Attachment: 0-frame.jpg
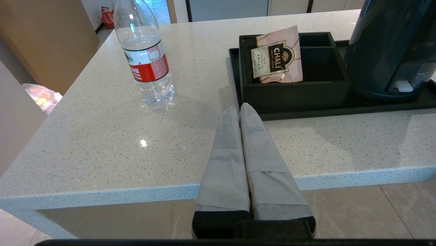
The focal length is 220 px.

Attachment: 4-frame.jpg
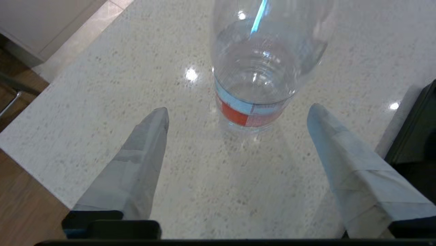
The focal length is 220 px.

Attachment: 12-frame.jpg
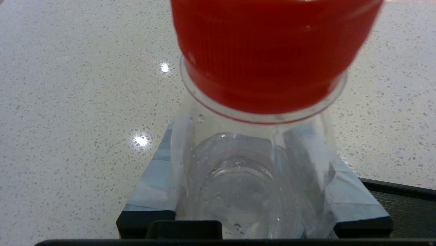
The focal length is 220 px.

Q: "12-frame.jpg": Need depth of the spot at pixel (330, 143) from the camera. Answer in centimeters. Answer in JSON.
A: {"value_cm": 24.2}
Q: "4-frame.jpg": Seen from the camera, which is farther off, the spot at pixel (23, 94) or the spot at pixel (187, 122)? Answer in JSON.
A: {"value": "spot at pixel (23, 94)"}
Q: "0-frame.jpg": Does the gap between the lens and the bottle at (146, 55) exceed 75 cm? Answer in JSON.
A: {"value": false}
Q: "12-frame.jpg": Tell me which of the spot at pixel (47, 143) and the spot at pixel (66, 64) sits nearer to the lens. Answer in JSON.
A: {"value": "spot at pixel (47, 143)"}
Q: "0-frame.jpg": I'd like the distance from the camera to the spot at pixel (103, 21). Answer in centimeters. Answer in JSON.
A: {"value_cm": 303.0}
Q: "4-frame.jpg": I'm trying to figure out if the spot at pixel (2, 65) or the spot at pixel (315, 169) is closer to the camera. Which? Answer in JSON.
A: {"value": "spot at pixel (315, 169)"}
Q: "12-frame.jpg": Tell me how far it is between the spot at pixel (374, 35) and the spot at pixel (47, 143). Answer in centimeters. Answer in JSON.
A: {"value_cm": 46.3}
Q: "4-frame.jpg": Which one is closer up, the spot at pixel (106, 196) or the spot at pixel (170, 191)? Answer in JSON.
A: {"value": "spot at pixel (106, 196)"}
